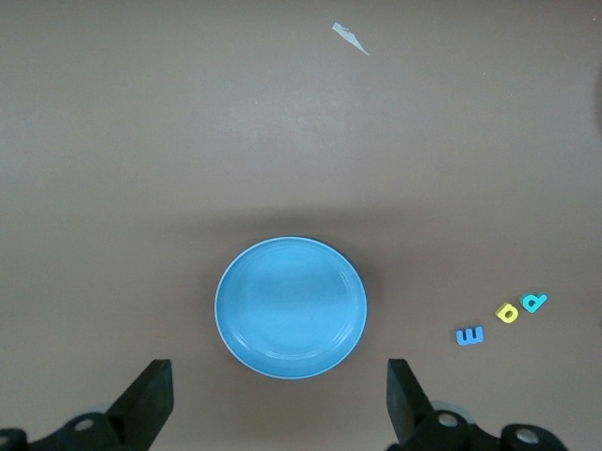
Query: From where this photo was taken, how far away is the point at (263, 397)?
Result: 521 millimetres
Query: From where this photo was taken, how far away is the point at (327, 65)?
Result: 442 millimetres
Query: From where this photo was taken, how far away is the point at (67, 38)?
Result: 432 millimetres
Query: From where this photo was taken, how far away is the point at (471, 353)?
Result: 513 millimetres
Query: From where this photo was taken, how far away is the point at (128, 427)?
Result: 114 millimetres
